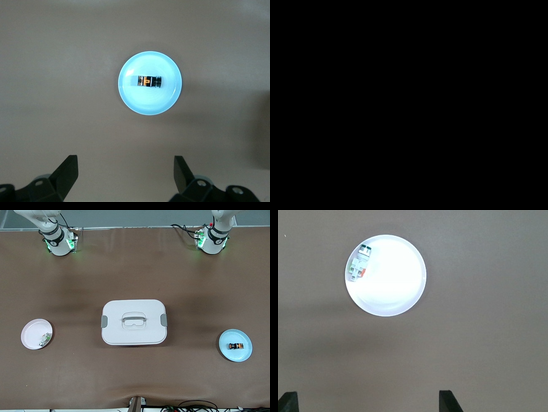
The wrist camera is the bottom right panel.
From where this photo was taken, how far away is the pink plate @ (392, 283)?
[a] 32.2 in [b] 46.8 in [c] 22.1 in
[c]
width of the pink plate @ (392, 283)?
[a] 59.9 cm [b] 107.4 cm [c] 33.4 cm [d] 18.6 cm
[d]
